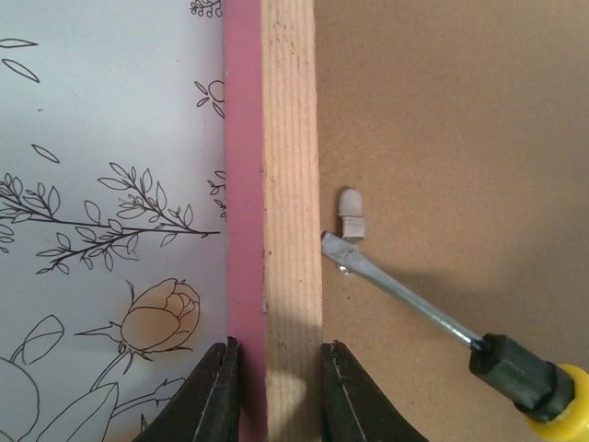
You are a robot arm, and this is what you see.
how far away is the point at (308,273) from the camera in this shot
about 0.090 meters
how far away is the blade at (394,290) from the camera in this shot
about 0.118 meters
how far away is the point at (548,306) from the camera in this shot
about 0.166 meters
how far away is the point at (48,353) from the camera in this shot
about 0.078 meters
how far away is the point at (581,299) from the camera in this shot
about 0.177 meters
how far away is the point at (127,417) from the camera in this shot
about 0.086 meters
